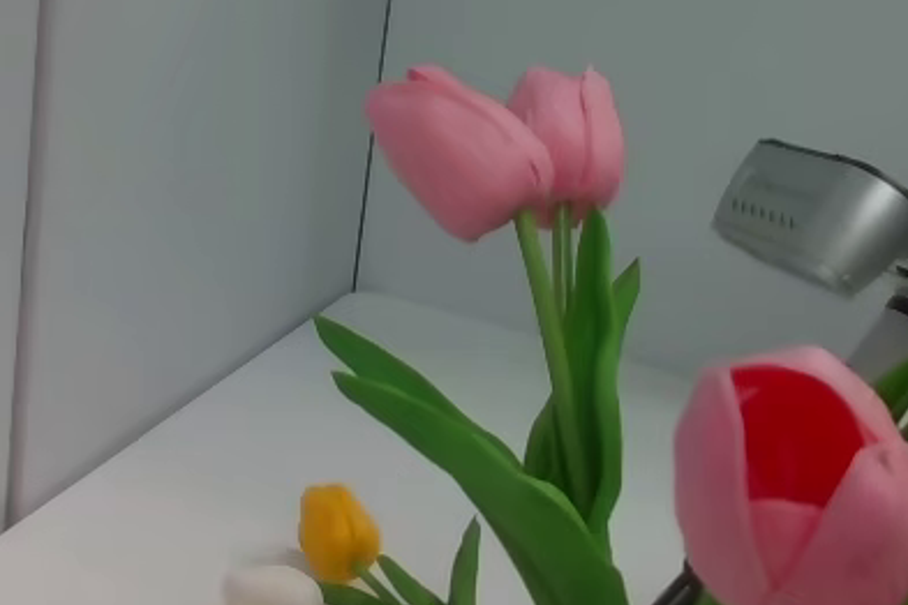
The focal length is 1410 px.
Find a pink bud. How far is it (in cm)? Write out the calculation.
Pixel: (465, 155)
Edge pixels: (401, 82), (516, 214)
Size in pixels = sqrt((516 - 401)^2 + (214 - 82)^2) = 175 px
Physical size: about 4.0 cm
Distance = focal length * physical size / size in pixels = 1410 * 4.0 / 175 = 32.2 cm
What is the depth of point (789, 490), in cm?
17.2
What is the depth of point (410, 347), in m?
1.026
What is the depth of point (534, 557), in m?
0.299
